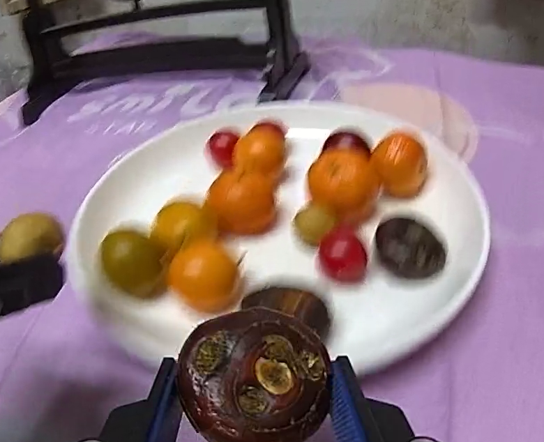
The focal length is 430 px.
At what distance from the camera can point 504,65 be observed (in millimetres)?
449

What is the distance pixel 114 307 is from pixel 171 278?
35mm

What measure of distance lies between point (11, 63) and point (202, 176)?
146.7 centimetres

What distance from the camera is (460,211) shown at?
9.83 inches

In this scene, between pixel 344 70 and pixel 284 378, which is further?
pixel 344 70

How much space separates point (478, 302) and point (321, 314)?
0.308ft

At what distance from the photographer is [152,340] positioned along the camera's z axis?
195 mm

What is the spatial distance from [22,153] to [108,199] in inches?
8.53

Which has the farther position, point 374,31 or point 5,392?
point 374,31

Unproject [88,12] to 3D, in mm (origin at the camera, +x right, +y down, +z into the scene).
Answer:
(-547, -651, 1116)

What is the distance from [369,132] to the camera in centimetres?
32.3

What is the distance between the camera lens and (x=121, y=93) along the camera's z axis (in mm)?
503

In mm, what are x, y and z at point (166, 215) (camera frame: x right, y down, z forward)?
(-60, -4, 241)

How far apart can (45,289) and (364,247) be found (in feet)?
0.518

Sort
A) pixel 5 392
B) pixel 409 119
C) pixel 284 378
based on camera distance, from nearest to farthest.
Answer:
pixel 284 378 < pixel 5 392 < pixel 409 119

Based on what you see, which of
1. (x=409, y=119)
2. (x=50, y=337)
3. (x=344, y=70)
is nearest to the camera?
(x=50, y=337)

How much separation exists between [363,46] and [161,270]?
0.434 m

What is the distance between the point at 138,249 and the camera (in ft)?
0.713

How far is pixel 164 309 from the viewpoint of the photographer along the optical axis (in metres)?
0.229

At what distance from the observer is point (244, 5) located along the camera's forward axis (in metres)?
0.409

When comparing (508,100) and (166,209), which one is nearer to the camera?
(166,209)

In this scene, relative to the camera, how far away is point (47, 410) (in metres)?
0.186

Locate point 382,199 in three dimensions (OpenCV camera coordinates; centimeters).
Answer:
(7.5, -1.5, 28.6)
